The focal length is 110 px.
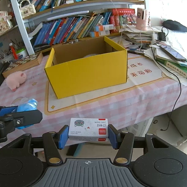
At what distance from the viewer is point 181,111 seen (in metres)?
0.811

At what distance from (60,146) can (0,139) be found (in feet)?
0.194

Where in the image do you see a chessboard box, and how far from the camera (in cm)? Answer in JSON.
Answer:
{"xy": [23, 64], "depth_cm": 59.2}

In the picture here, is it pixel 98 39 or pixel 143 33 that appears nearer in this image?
pixel 98 39

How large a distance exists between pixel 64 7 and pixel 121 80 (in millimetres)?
681

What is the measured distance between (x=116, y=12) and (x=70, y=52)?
2.019 ft

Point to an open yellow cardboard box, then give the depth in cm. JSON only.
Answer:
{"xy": [88, 74], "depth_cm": 32.7}

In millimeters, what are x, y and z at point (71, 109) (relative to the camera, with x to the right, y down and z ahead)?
(-63, 46, 321)

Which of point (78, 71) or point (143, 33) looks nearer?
point (78, 71)

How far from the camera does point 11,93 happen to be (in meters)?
0.441

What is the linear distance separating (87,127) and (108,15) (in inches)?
35.55

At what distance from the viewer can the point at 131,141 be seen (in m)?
0.078

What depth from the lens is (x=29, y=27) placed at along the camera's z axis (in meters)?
0.761

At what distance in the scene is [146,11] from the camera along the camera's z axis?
21.72 inches

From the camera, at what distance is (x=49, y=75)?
0.300 m

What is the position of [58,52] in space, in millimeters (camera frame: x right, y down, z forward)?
(-151, -181, 459)

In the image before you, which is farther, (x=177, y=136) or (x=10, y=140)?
(x=177, y=136)

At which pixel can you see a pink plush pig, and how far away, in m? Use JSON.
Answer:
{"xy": [15, 79], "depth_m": 0.438}

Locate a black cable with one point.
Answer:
[180,88]

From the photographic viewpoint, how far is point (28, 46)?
2.173 feet

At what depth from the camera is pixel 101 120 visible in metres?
0.145
